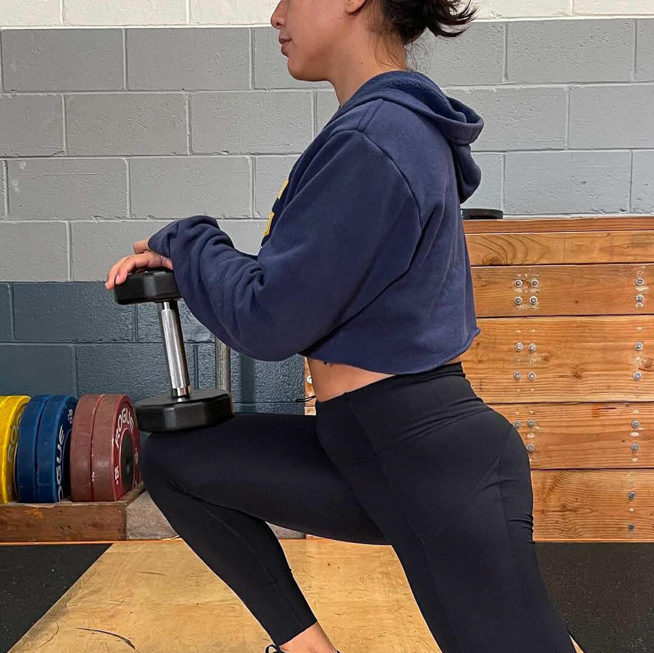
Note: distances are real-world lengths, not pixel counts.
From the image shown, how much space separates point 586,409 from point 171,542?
1.43 m

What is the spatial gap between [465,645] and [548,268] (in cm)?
197

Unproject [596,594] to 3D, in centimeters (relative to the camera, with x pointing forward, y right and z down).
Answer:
(254, 72, 72)

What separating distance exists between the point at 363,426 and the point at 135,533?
1.92m

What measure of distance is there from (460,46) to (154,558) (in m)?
2.19

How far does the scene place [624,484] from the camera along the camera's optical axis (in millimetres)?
3119

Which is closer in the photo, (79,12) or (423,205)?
(423,205)

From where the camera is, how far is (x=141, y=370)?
3.65 metres

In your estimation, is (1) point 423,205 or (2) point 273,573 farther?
(2) point 273,573

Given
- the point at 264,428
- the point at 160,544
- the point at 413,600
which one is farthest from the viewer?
the point at 160,544

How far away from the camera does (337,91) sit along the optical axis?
1567 millimetres

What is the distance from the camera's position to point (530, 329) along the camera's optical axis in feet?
10.2

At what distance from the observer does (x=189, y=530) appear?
1609 mm

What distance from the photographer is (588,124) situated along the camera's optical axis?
361 centimetres

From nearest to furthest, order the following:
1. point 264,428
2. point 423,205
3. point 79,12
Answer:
point 423,205
point 264,428
point 79,12

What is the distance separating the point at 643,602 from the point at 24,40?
2925mm

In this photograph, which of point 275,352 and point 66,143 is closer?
point 275,352

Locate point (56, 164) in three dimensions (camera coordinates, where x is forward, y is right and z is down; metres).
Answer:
(3.64, -1.04, -0.62)

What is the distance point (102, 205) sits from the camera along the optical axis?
3.65 m

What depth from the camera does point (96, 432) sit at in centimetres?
320

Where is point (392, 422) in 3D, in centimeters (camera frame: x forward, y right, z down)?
(141, 10, 14)

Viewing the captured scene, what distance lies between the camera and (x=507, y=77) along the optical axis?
3.61 m

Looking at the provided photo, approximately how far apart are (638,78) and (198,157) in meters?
1.68
